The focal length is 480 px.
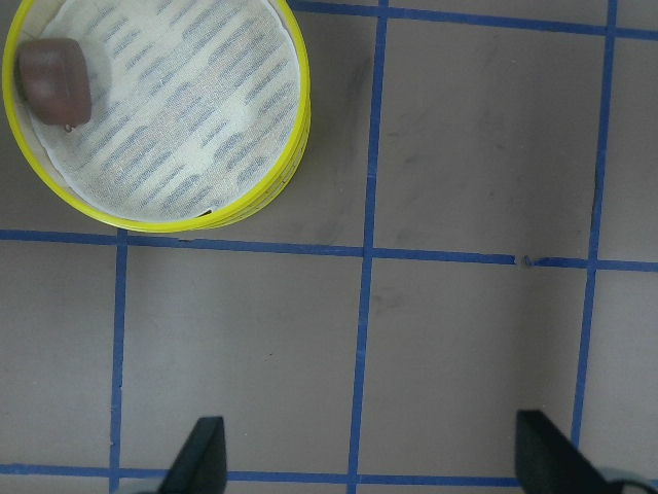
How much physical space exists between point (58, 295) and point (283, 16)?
34.3cm

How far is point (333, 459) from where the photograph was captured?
1.635ft

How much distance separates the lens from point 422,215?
0.485m

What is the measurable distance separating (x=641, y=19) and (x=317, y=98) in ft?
1.120

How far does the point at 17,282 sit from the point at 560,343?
0.558 m

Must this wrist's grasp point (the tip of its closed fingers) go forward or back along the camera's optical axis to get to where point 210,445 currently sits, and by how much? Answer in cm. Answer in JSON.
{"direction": "back", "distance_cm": 3.2}

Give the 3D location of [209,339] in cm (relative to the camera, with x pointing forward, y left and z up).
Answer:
(48.2, 12.8, -9.7)

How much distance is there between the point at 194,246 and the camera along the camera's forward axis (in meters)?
0.474

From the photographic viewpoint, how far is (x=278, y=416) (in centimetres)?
49.2

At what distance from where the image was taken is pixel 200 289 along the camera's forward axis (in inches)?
18.80

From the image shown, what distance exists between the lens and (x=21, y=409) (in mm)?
475

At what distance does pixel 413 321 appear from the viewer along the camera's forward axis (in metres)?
0.493

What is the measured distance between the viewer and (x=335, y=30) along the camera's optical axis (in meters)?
0.466

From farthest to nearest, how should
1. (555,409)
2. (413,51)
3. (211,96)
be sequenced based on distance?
1. (555,409)
2. (413,51)
3. (211,96)

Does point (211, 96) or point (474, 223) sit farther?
point (474, 223)

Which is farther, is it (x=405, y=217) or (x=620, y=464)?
(x=620, y=464)

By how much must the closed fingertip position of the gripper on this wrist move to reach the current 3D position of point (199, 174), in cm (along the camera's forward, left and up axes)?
(22.5, 12.0, 11.6)

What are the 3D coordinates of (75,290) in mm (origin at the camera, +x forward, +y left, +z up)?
(470, 258, -46)

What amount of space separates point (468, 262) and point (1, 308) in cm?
47.0

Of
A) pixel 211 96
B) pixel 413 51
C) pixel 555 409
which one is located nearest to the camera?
pixel 211 96

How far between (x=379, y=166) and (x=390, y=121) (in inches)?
1.77

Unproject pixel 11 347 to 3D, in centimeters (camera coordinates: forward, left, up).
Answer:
(47.0, 32.2, -10.3)

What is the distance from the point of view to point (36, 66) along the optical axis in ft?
1.090

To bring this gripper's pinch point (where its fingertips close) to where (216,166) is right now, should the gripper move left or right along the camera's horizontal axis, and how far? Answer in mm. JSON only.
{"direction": "left", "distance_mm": 107}

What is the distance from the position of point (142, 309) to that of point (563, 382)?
0.446 metres

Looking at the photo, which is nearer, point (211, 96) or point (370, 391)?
point (211, 96)

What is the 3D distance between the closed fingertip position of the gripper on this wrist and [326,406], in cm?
35.2
